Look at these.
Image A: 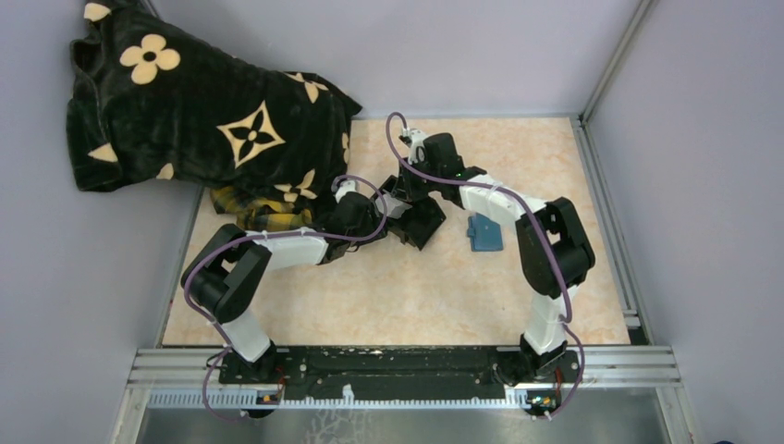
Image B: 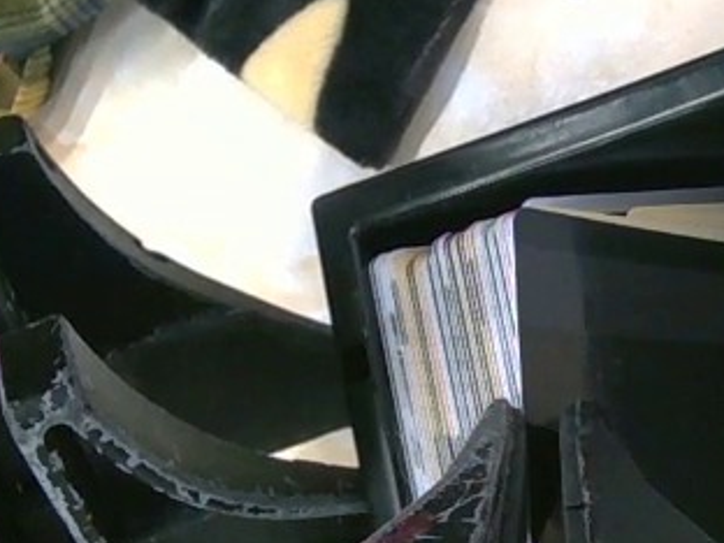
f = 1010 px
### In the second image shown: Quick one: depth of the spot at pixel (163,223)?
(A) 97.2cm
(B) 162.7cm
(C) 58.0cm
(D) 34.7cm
(D)

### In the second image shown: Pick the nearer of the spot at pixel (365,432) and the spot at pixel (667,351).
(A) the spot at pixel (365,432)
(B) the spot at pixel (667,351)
(B)

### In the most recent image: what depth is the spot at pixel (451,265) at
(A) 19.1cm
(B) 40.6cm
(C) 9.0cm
(A)

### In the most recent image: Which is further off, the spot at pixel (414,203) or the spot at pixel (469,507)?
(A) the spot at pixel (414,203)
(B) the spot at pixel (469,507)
(A)

